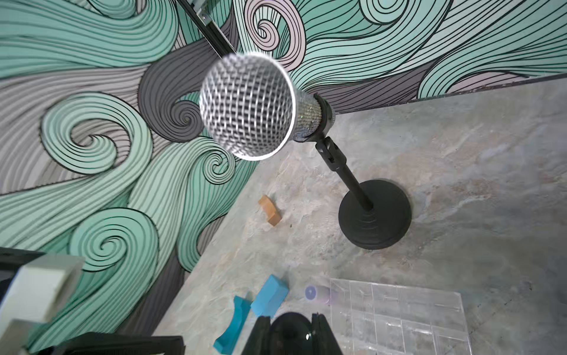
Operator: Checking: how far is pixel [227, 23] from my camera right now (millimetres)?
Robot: 508
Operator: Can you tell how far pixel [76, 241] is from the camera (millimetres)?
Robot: 383
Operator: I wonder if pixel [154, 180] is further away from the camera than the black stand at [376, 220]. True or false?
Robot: true
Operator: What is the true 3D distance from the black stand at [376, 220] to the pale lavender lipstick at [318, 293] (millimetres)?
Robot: 130
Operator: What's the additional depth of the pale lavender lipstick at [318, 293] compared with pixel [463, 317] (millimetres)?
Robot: 90
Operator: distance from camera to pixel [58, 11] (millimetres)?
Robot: 351
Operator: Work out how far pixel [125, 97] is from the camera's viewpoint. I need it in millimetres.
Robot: 422
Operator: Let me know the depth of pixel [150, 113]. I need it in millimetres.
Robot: 457
